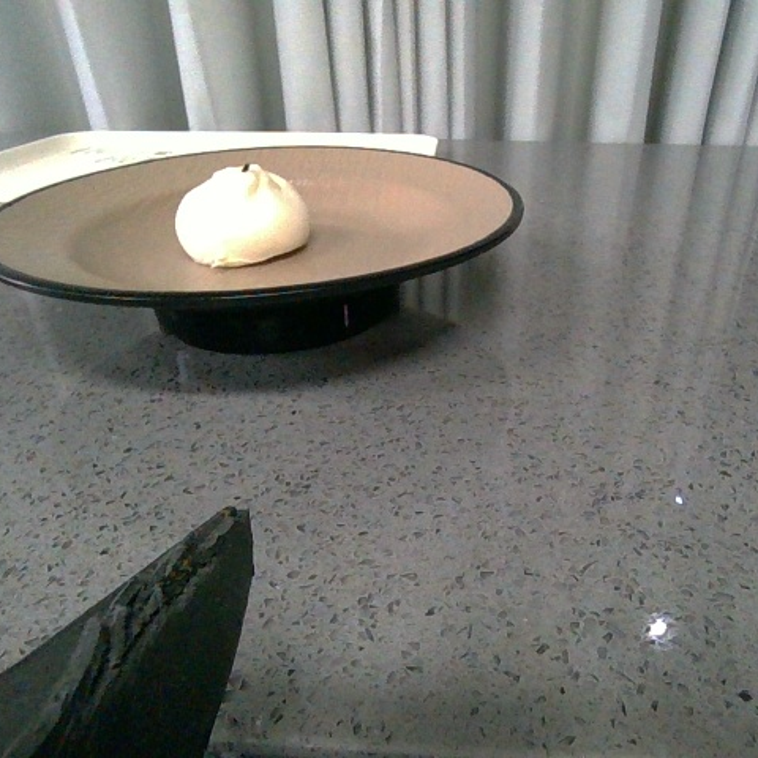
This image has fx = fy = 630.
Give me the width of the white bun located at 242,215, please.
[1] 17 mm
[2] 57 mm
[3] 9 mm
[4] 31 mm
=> 2
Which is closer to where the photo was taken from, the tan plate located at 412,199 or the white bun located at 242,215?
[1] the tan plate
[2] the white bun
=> 2
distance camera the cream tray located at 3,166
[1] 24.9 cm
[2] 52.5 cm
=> 2
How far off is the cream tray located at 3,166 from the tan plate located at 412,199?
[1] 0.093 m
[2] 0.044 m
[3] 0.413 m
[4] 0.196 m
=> 3
